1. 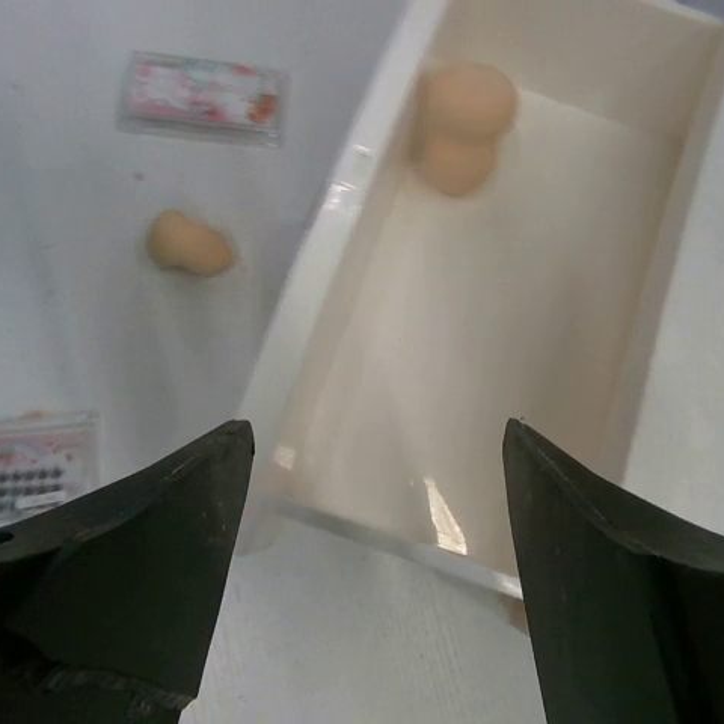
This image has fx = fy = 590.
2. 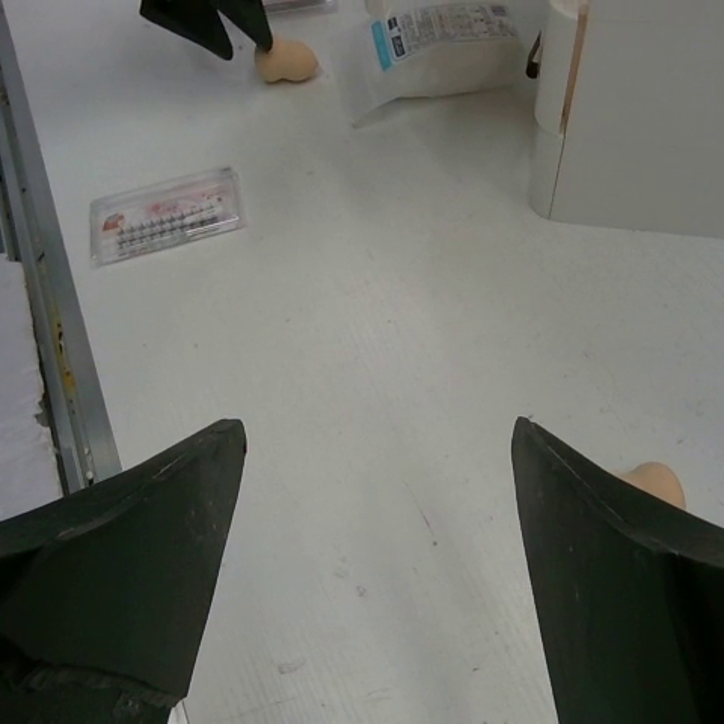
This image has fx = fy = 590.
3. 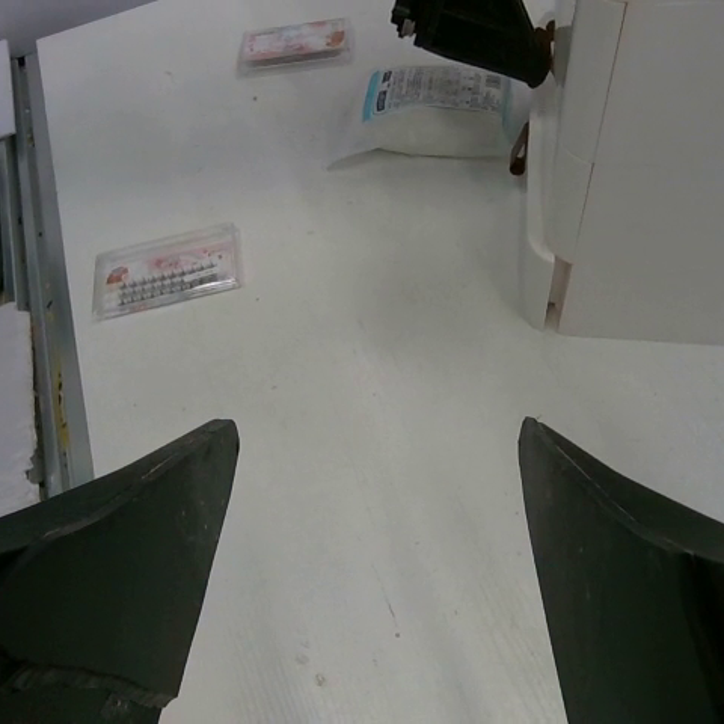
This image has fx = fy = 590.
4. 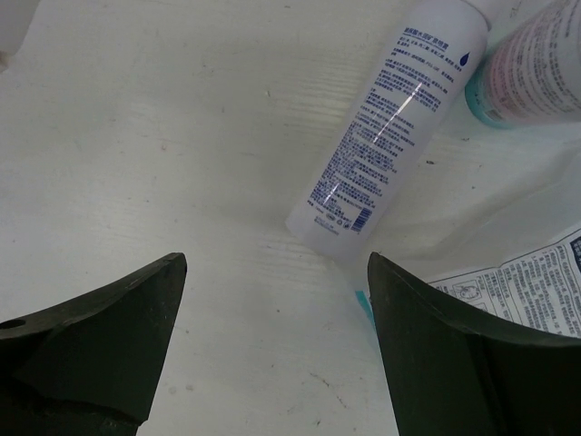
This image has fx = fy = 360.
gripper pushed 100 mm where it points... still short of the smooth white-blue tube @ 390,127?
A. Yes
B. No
B
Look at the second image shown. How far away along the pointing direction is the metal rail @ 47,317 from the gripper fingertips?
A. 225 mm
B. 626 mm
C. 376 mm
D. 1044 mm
A
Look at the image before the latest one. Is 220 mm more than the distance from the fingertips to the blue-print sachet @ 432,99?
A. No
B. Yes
A
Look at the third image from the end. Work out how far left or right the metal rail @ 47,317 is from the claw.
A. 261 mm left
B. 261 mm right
A
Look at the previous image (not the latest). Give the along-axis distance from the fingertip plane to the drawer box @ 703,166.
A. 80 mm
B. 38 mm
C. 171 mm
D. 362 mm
C
